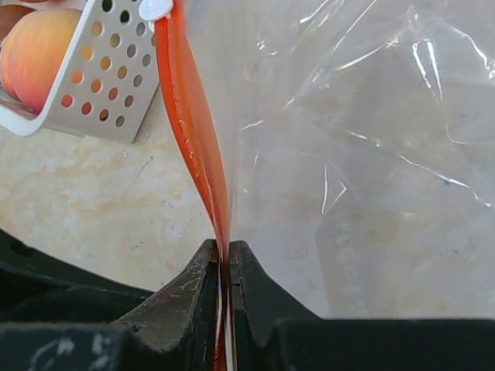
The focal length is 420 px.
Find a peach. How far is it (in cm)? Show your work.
Location: (35, 47)
Endpoints: (14, 96), (50, 8)
Size in the image = sqrt((50 - 14)^2 + (96 - 8)^2) = 95 px
Actual size ≈ 5.9 cm
Depth = focal length * actual size / size in the image = 420 * 5.9 / 95 = 26.1 cm
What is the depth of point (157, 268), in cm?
28.3
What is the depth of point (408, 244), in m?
0.214
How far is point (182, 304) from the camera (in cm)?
9.1
